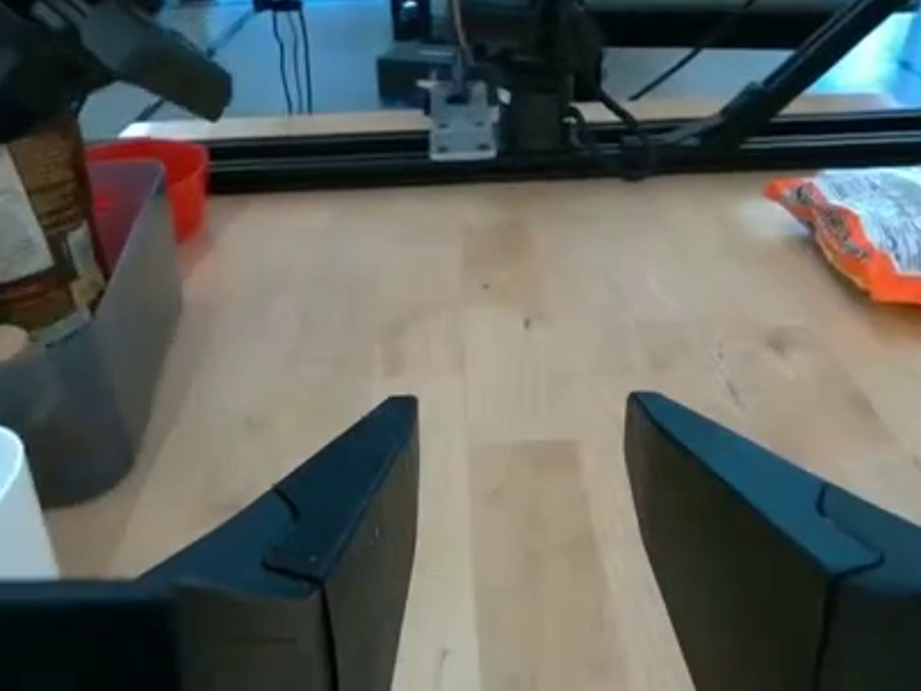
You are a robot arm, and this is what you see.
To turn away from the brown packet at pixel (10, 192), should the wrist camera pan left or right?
Right
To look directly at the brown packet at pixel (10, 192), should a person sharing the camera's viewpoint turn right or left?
Left
